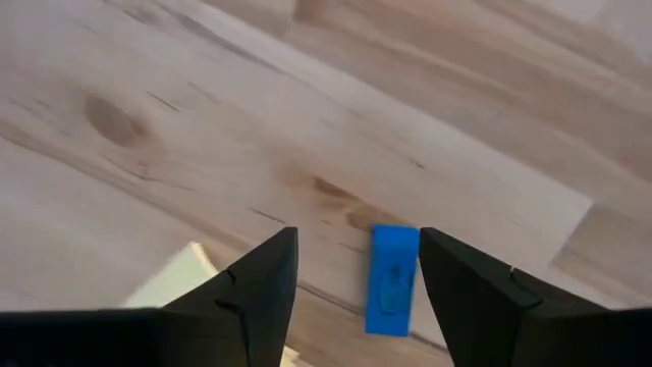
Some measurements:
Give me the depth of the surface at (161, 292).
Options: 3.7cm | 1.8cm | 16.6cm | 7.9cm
16.6cm
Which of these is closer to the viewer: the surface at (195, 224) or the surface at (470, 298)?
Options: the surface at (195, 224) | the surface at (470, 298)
the surface at (470, 298)
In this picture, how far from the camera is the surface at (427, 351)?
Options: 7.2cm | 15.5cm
15.5cm
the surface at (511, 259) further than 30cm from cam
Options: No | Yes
No
